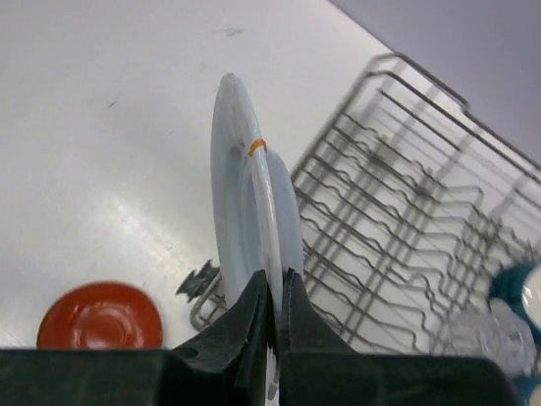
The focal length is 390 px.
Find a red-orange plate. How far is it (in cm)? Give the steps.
Location: (103, 315)
Endpoints: (46, 315), (158, 315)
Size in the image = 158 - 46 = 112 px
Physical size ≈ 11.2 cm
Depth = focal length * physical size / size in the image = 390 * 11.2 / 112 = 39.0 cm
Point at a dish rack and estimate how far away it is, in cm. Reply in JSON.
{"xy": [417, 201], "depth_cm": 55.3}
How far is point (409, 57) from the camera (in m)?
0.626
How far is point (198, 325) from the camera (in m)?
0.440
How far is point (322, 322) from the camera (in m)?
0.094
